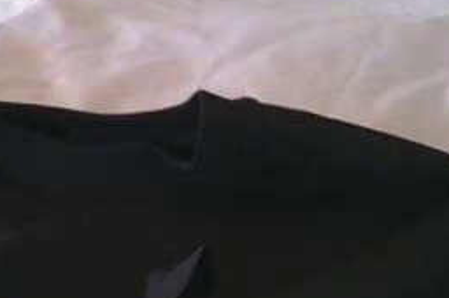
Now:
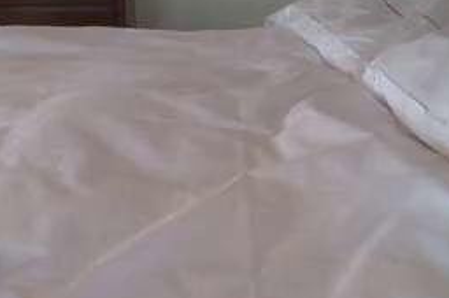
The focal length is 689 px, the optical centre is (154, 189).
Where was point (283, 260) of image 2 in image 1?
out of view
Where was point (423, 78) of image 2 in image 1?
out of view
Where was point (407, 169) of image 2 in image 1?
out of view
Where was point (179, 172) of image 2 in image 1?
out of view
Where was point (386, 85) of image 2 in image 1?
out of view
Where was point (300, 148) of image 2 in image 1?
out of view
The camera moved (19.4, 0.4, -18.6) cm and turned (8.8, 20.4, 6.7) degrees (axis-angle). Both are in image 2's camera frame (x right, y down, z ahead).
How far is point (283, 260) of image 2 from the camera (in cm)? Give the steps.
Match in image 1: out of view, so can't triangulate
Depth: about 49.9 cm
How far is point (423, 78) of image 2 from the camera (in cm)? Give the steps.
Match in image 1: out of view, so can't triangulate
Depth: about 81.7 cm
